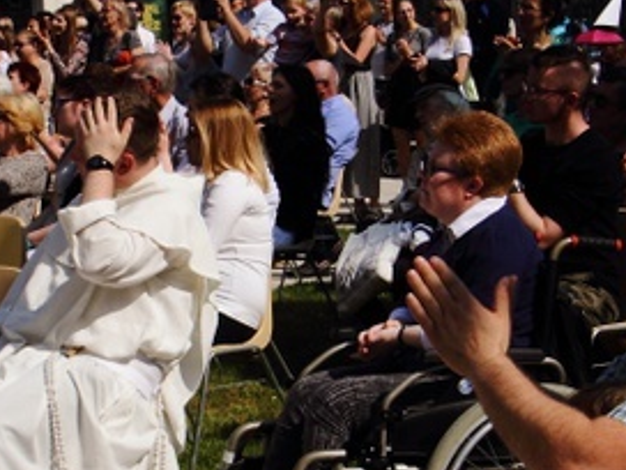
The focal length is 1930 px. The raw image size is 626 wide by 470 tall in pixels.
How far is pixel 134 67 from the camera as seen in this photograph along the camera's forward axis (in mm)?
10067

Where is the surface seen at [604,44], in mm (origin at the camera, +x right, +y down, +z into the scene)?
(1894, -1236, 12731)

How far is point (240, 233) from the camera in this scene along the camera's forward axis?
25.2 ft

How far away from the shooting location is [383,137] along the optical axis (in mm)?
15446

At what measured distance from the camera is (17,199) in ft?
32.7

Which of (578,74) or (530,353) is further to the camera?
(578,74)

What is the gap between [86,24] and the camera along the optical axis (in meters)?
17.0

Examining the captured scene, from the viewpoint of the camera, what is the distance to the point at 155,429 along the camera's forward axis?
6.47m

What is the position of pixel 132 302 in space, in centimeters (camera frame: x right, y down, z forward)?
(-61, 23, 648)

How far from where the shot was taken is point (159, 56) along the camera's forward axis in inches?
412

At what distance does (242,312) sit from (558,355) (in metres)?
1.42

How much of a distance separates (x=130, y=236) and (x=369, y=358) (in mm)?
875

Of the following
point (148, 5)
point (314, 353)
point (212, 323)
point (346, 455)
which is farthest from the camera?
point (148, 5)

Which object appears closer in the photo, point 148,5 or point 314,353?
point 314,353

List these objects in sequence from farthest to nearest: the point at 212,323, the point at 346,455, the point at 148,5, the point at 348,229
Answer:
the point at 148,5
the point at 348,229
the point at 212,323
the point at 346,455

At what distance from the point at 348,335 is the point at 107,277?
1445mm

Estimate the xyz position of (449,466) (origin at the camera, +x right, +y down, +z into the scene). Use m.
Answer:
(0.39, 0.66, 5.54)

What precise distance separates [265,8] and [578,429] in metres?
12.3

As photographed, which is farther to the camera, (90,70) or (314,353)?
(314,353)

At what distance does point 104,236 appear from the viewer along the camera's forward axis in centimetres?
623

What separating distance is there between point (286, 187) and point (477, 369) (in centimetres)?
741

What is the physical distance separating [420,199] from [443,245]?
0.67 ft

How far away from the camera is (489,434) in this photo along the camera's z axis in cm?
578
